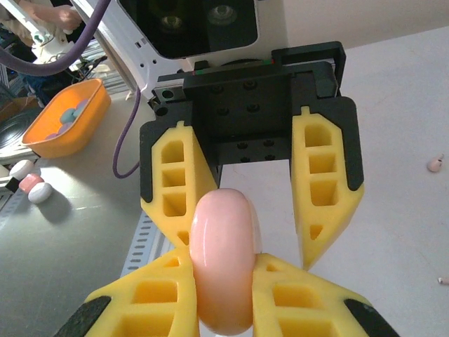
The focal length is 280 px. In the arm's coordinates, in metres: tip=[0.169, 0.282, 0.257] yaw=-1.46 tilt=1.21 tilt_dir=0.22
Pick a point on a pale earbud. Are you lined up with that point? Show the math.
Pale earbud: at (435, 165)
Spot straight below the gripper: (227, 267)
Gap right in the picture ≈ 0.205 m
Gap up in the picture ≈ 0.198 m
Picture right, in the arm's axes = (cos(yaw), sin(yaw)) = (cos(-1.46), sin(-1.46)) = (0.111, -0.994)
Picture up, in the arm's axes = (-sin(yaw), cos(yaw)) = (0.994, 0.111)
Move = gap right · picture right + gap up · picture up = 0.205 · (0.111, -0.994) + 0.198 · (0.994, 0.111) = (0.220, -0.182) m
Target = tip + move = (0.169, 0.282) + (0.220, -0.182) = (0.389, 0.100) m
Length of the move = √(0.220² + (-0.182)²) = 0.286 m
Lined up (within 0.02 m)? 0.286 ≥ 0.02, so no
